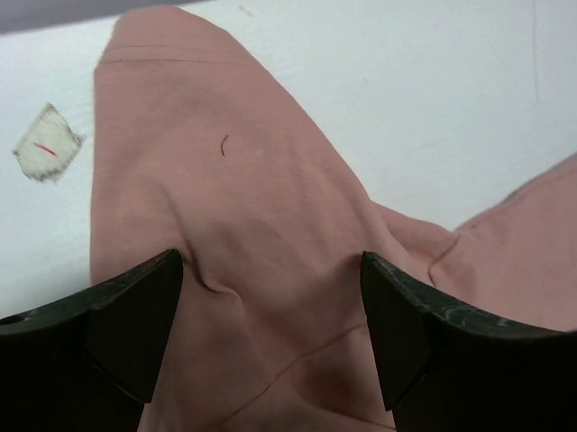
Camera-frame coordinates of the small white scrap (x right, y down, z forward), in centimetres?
(-9.8, -2.8, 14.5)
